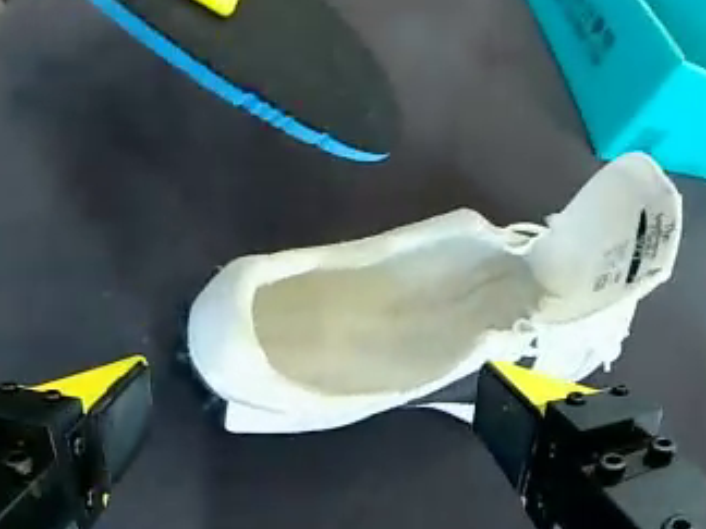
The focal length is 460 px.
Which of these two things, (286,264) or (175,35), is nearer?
(175,35)

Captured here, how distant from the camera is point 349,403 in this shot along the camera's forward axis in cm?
18.8

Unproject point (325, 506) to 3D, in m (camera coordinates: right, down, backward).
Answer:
(-0.013, 0.142, -0.242)

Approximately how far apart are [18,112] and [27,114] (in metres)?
0.010

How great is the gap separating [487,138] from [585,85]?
14.7 centimetres

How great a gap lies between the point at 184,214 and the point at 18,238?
0.126 m

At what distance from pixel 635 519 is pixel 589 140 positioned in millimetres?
439

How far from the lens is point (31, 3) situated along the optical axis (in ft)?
1.158

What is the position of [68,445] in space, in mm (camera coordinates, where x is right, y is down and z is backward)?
(-49, 34, -66)

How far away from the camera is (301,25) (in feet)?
0.491

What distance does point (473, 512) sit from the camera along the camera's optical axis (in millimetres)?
254

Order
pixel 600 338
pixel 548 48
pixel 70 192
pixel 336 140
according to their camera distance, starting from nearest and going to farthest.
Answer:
1. pixel 336 140
2. pixel 600 338
3. pixel 70 192
4. pixel 548 48

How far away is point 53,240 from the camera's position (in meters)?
0.267

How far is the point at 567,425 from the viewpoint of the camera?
3.02 inches

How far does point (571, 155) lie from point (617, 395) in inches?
14.50

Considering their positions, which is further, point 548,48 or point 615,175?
point 548,48

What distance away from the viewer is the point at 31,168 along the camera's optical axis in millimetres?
283

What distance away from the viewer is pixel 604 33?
36.3 centimetres

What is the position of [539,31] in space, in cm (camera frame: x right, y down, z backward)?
(23.5, -27.4, -47.5)

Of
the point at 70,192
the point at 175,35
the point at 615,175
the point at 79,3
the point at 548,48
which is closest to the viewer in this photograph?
the point at 175,35

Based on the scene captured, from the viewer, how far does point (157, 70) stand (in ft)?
1.126

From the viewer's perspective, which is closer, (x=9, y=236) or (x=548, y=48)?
(x=9, y=236)

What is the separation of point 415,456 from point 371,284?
0.115 meters
